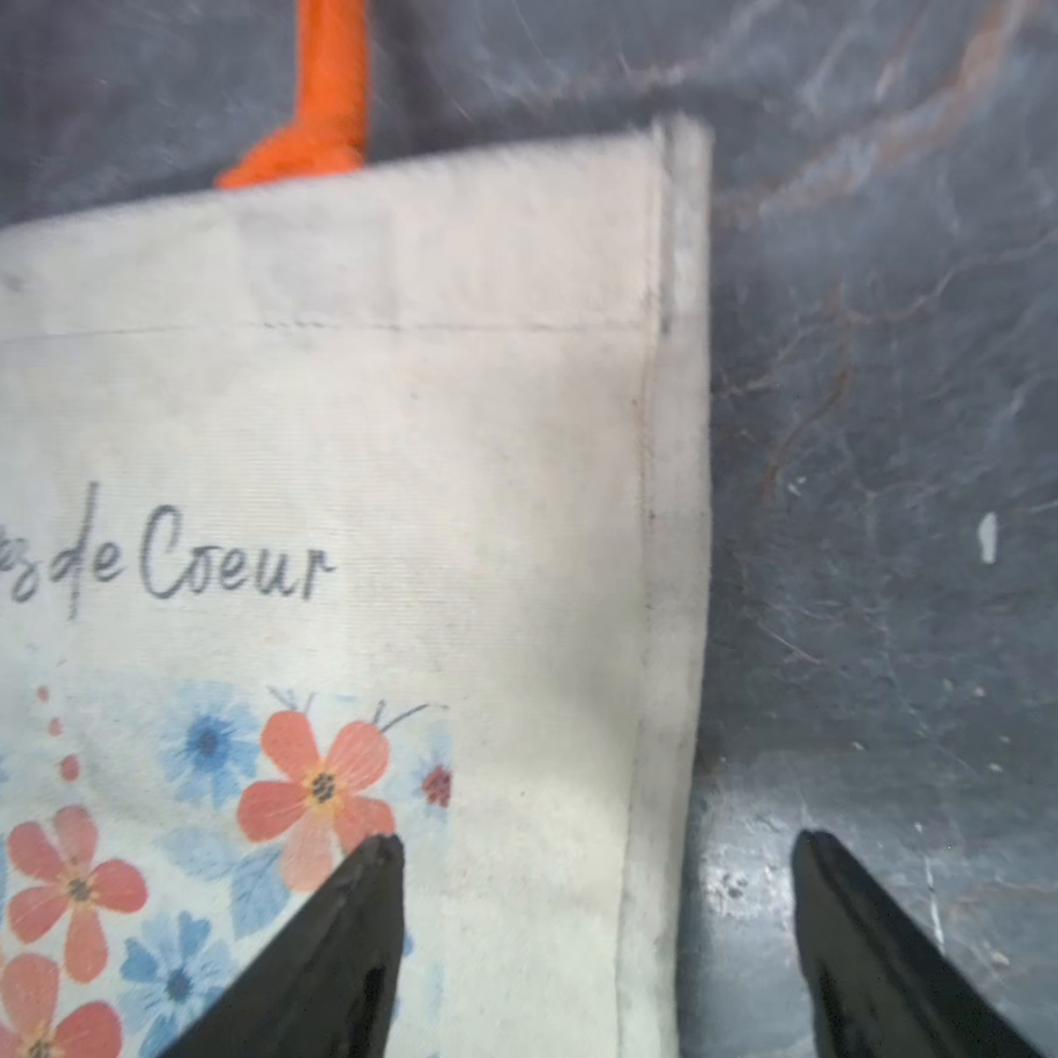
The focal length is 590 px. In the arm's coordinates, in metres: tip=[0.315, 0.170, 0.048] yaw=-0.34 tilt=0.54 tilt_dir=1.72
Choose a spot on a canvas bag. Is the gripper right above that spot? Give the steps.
Canvas bag: pixel (242, 482)
Where the gripper would land: (640, 792)
Offset right in the image ≈ -0.090 m
Offset up in the image ≈ 0.059 m
Image right, in the arm's axes = (cos(yaw), sin(yaw)) = (cos(-0.34), sin(-0.34)) = (0.943, -0.333)
Image up, in the arm's axes = (-sin(yaw), cos(yaw)) = (0.333, 0.943)
Move = offset right × image right + offset up × image up = -0.090 × (0.943, -0.333) + 0.059 × (0.333, 0.943) = (-0.065, 0.086) m
New position = tip + move = (0.315, 0.170) + (-0.065, 0.086) = (0.250, 0.256) m
Length of the move = √((-0.065)² + 0.086²) = 0.108 m
Lined up (within 0.02 m)? 0.108 ≥ 0.02, so no
